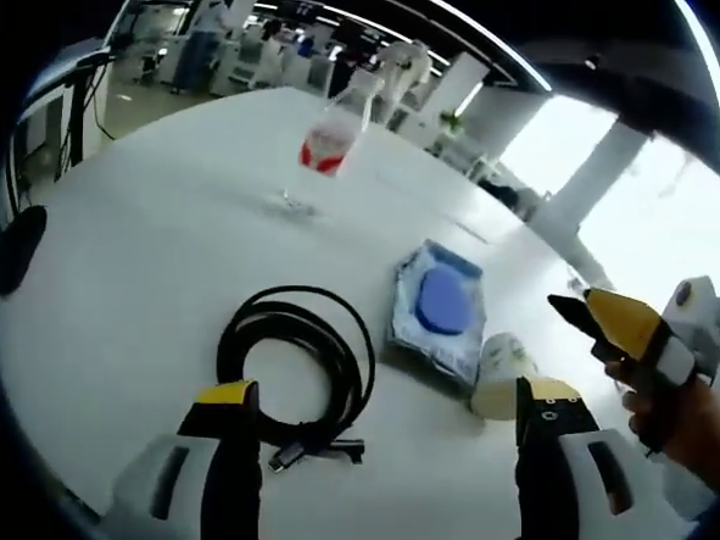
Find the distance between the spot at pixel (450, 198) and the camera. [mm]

Approximately 655 mm

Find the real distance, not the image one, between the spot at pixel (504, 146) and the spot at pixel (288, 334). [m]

Approximately 4.996 m

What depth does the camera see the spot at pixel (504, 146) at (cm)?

Approximately 375.9 cm

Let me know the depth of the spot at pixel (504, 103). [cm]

Approximately 400.7 cm

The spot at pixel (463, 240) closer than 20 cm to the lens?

No

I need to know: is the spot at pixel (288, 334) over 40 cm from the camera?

No

